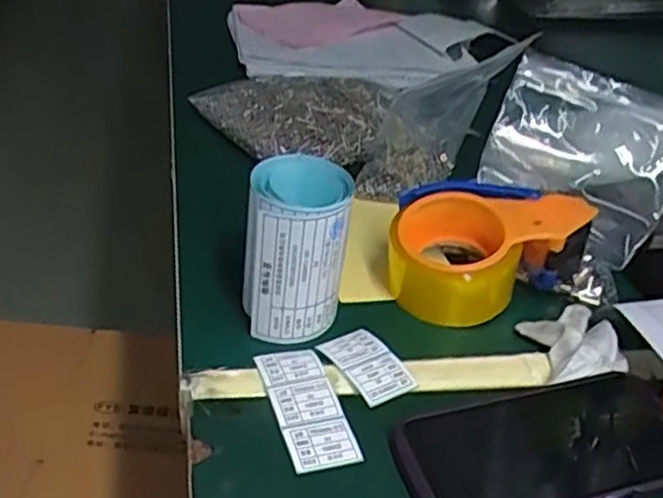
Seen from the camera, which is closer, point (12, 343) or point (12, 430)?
point (12, 430)

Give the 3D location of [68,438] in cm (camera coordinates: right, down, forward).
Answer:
(-26.3, 18.9, 71.7)

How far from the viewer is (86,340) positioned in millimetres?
812

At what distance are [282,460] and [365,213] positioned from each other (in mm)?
296

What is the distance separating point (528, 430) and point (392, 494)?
366 millimetres

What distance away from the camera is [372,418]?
0.447 m

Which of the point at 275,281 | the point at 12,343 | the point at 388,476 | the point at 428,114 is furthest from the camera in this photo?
the point at 12,343

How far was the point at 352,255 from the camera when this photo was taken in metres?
0.663

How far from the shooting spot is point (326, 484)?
40.3cm

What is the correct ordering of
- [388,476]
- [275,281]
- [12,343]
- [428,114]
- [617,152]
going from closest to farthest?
[388,476], [275,281], [617,152], [428,114], [12,343]

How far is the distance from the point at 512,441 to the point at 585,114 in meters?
0.324

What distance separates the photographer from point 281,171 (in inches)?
18.99

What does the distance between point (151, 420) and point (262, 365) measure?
1.094 feet

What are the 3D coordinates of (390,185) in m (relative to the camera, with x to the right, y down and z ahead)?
(0.053, -0.058, 0.668)

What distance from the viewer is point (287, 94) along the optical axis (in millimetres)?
725

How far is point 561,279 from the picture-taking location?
554mm

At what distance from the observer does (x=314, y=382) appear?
45.8 centimetres

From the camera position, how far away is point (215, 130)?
28.37 inches

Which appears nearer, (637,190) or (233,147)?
(637,190)

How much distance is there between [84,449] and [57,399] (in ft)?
0.228

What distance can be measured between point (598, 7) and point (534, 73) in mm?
718

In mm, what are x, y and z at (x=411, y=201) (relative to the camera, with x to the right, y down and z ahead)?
(60, -36, 556)

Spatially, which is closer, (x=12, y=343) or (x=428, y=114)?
(x=428, y=114)
